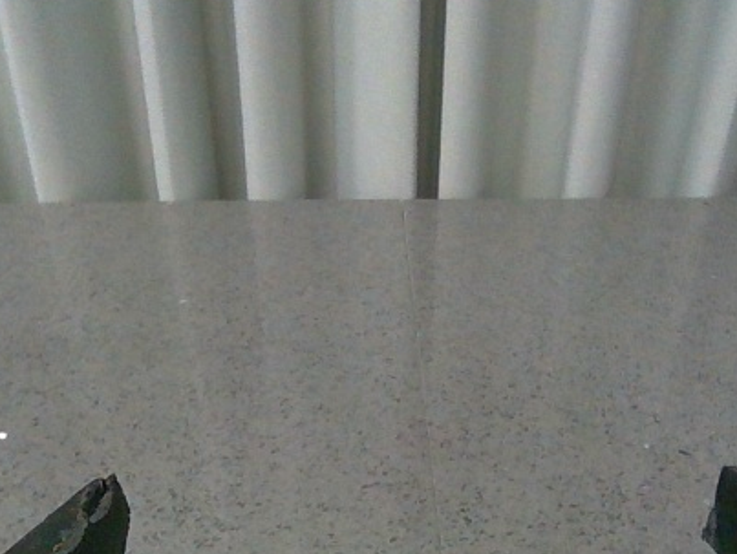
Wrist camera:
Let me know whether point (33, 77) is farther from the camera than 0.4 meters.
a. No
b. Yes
b
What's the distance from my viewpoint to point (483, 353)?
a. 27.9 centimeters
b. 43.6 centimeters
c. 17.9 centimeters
b
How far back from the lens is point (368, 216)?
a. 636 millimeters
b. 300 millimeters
a
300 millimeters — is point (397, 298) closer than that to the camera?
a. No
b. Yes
a
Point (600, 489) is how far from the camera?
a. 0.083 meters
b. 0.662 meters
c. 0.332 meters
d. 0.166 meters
c
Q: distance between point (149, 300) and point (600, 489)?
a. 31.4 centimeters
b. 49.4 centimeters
a
